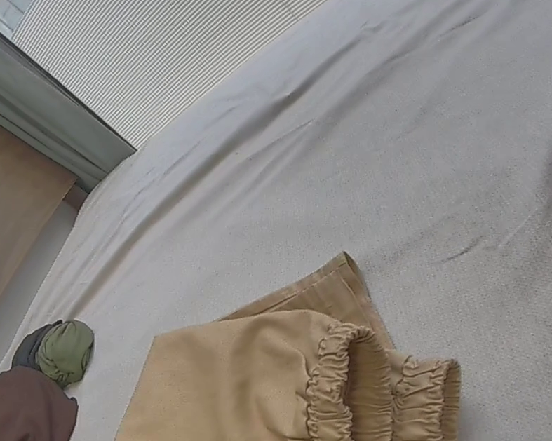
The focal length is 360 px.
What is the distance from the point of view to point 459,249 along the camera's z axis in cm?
22.6

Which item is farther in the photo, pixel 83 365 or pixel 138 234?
pixel 138 234

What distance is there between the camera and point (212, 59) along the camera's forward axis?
1203mm

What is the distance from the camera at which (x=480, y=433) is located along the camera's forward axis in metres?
0.148

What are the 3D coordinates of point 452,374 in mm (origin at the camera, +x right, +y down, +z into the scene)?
(85, 68, 156)

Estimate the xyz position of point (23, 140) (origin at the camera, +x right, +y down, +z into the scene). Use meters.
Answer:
(-0.956, -0.345, 1.196)

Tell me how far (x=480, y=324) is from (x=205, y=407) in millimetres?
180

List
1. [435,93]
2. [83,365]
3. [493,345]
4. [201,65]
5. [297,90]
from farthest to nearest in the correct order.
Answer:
[201,65] > [297,90] > [83,365] > [435,93] > [493,345]

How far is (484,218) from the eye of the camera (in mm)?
229

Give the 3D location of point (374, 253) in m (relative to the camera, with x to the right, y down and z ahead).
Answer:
(0.073, 0.023, 0.269)

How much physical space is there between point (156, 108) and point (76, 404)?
3.740 feet

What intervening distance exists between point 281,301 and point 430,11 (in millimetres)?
471

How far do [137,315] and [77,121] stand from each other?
1046mm

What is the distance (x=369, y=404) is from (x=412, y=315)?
0.243 ft

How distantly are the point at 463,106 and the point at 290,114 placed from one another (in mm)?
274

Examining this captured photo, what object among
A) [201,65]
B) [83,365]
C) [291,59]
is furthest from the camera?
[201,65]

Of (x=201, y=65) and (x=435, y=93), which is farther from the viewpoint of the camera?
(x=201, y=65)

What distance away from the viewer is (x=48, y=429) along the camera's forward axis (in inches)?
14.14

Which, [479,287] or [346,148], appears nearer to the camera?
[479,287]

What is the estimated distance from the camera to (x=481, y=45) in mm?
357

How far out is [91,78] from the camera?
3.960 ft

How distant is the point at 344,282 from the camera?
25.0cm

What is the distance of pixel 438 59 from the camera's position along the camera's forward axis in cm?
39.0
